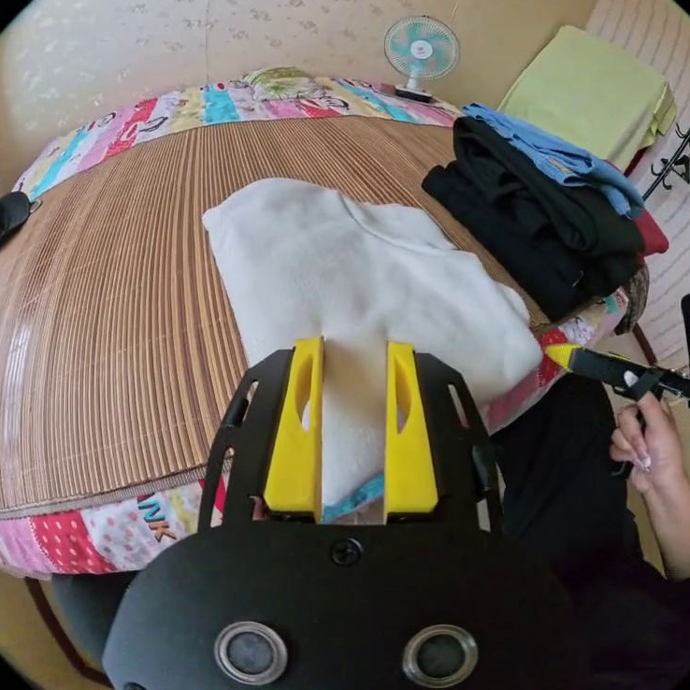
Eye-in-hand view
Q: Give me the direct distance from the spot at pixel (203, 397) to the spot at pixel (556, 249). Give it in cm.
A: ~51.0 cm
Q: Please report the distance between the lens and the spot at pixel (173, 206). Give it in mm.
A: ~364 mm
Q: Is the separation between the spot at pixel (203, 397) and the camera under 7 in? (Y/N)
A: N
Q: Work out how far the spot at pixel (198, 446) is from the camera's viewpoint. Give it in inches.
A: ~8.2 in
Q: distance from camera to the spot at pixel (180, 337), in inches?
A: ~9.9 in
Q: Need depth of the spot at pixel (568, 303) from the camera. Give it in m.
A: ~0.331 m
